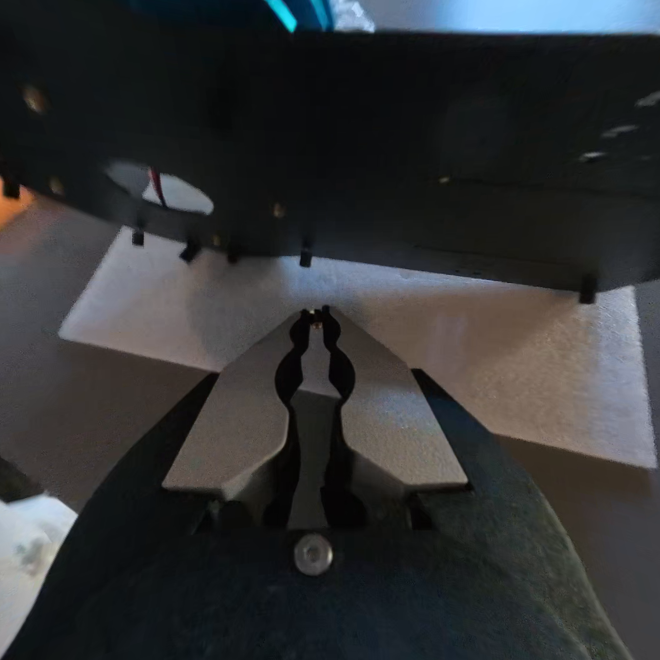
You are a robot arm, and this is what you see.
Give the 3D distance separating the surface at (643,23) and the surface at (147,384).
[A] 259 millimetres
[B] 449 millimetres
B
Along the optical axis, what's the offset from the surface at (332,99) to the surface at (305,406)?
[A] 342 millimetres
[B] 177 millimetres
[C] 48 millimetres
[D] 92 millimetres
D
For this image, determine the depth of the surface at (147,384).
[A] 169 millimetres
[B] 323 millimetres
A
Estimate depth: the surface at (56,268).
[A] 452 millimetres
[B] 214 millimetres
B
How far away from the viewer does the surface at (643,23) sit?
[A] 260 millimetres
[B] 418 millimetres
A
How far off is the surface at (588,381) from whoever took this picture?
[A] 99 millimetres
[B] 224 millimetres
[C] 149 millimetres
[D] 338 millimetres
C
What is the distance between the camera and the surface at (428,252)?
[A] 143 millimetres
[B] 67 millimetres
A
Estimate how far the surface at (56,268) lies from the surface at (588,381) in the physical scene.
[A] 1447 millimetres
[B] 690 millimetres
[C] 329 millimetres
C
